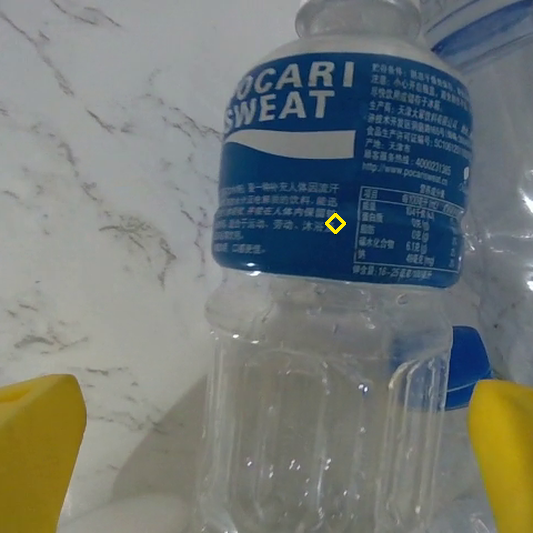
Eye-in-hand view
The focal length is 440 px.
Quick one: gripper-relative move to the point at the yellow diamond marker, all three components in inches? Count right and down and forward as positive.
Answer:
0.4, -1.5, 0.4
